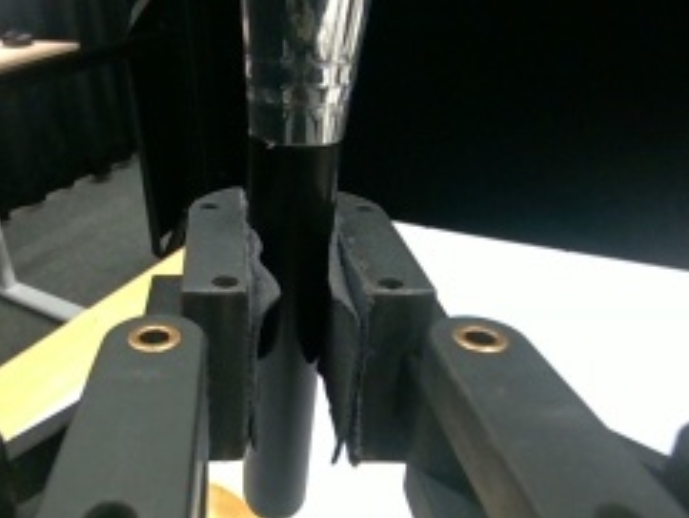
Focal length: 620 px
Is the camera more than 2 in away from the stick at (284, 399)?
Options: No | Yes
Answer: Yes
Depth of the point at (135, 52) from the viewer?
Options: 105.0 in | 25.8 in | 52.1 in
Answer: 52.1 in
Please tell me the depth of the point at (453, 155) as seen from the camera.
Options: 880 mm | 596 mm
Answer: 880 mm
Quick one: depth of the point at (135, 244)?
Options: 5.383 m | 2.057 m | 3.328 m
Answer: 2.057 m
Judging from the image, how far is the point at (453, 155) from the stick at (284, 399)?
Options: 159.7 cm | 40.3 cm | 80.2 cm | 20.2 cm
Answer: 80.2 cm
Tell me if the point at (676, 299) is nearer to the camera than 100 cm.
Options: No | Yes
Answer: Yes
